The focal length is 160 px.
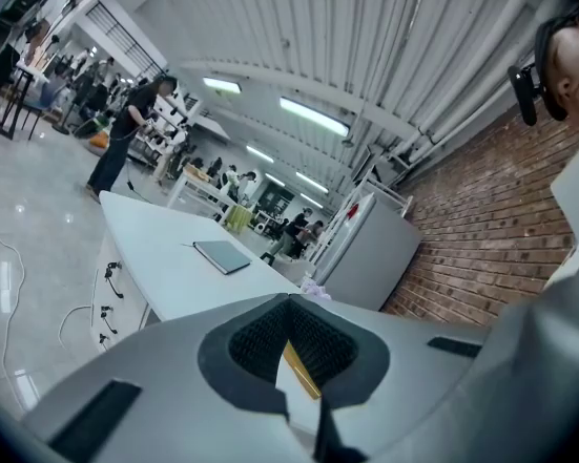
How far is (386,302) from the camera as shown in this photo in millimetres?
1187

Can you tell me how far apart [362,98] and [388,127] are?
1.843 feet

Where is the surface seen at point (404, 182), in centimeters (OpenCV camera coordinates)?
(195.2, -80.3, 228.3)

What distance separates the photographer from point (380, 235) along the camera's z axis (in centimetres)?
112.2

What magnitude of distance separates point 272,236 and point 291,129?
305.7 cm

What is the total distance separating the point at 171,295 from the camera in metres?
0.25

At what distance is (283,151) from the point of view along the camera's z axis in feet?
14.56

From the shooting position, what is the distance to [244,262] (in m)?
0.60

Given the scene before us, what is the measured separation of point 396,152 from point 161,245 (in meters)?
2.60

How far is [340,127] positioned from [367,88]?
25.52 inches

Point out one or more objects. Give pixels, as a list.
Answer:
- calculator [302, 366]

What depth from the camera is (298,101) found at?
2384mm

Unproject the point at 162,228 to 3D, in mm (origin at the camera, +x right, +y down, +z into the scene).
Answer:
(-399, -3, 420)

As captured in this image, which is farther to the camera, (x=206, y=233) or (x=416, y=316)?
(x=416, y=316)

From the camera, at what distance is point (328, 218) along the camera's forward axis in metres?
4.69

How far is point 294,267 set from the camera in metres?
1.49

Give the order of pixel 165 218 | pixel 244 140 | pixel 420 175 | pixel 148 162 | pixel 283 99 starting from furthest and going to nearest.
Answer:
pixel 244 140 → pixel 148 162 → pixel 283 99 → pixel 420 175 → pixel 165 218

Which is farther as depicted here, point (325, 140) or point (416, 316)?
point (325, 140)
